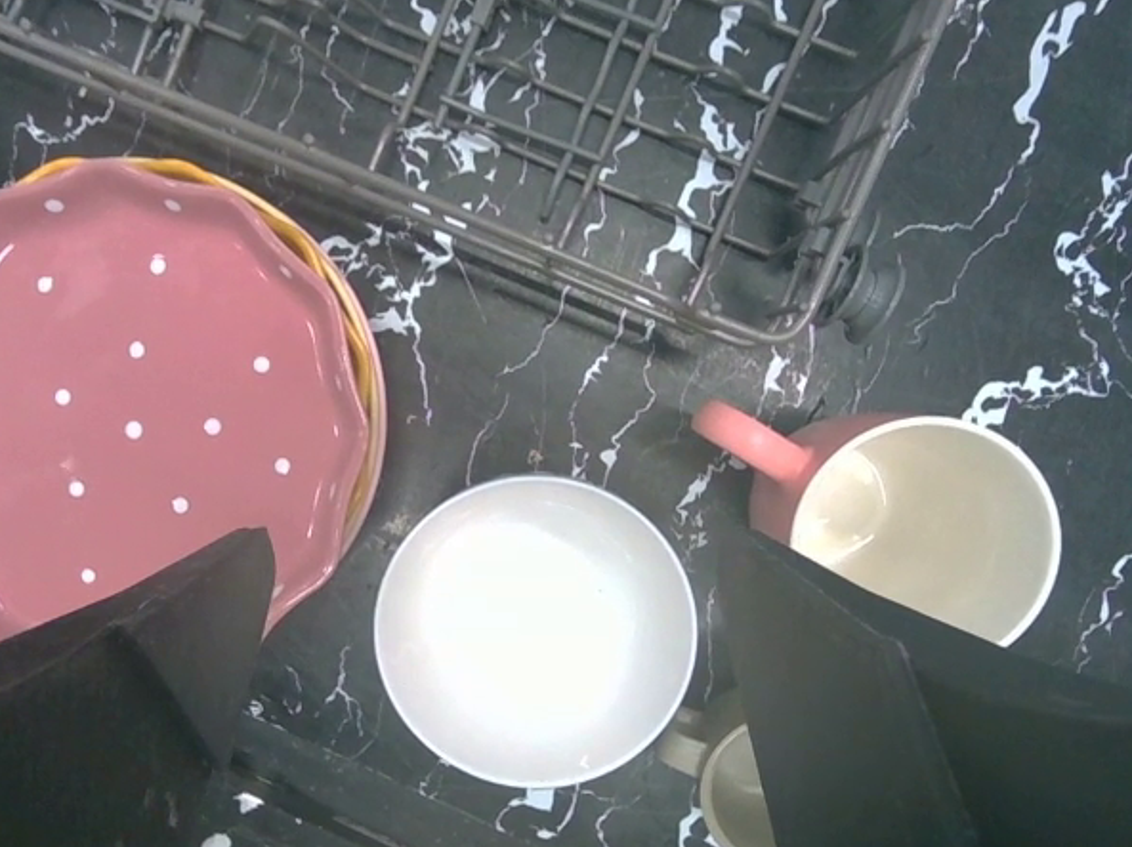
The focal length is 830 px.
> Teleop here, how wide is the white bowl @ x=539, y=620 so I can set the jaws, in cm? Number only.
11.6
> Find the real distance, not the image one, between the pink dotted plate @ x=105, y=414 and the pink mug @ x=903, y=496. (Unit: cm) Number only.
31.9
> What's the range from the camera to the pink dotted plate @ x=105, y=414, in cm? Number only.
31.9
